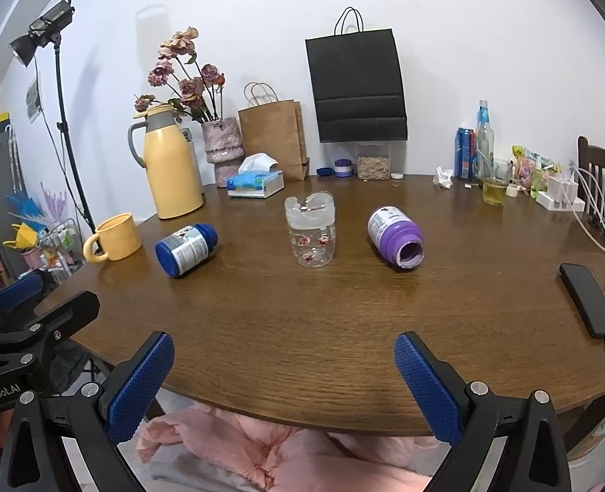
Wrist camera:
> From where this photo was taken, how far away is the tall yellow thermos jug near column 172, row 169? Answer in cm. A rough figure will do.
62 cm.
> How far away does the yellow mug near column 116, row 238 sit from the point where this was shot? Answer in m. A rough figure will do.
0.46 m.
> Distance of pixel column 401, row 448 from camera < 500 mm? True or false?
True.
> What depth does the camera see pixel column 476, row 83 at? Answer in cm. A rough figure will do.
59 cm.
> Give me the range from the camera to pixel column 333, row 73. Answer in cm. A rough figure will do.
62 cm.
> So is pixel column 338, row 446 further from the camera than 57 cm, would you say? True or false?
False.
